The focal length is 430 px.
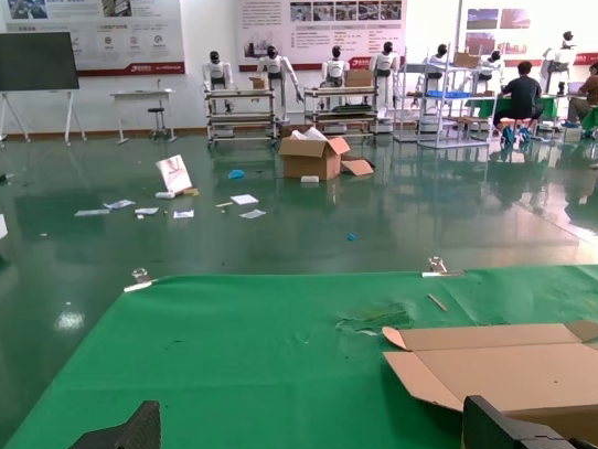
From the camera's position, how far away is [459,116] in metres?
5.485

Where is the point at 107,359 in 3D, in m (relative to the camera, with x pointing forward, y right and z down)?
(0.586, -0.262, 0.184)

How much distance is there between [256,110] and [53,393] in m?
5.426

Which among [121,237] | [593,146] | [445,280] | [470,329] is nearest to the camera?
[470,329]

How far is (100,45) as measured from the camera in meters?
5.601

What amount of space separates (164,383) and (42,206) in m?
3.559

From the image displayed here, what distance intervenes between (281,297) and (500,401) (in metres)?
0.382

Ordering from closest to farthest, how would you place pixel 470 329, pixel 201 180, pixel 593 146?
1. pixel 470 329
2. pixel 201 180
3. pixel 593 146

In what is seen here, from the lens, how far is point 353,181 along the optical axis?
423.0 cm

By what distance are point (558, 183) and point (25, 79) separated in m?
6.387

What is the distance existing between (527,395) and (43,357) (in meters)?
1.761

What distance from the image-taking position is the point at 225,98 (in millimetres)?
5578

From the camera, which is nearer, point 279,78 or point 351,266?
point 351,266

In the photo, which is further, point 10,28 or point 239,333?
point 10,28

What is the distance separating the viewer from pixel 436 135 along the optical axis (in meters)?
5.567

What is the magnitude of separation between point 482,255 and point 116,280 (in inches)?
84.50

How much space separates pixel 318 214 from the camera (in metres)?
3.370

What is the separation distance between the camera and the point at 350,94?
18.253 feet

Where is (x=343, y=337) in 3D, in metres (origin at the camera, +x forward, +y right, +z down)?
(0.626, 0.065, 0.163)

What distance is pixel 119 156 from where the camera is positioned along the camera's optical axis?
17.406 feet

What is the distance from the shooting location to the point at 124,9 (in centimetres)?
548.7

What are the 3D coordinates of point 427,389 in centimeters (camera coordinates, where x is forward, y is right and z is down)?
(45.7, 13.7, 17.6)

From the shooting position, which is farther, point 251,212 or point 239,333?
point 251,212
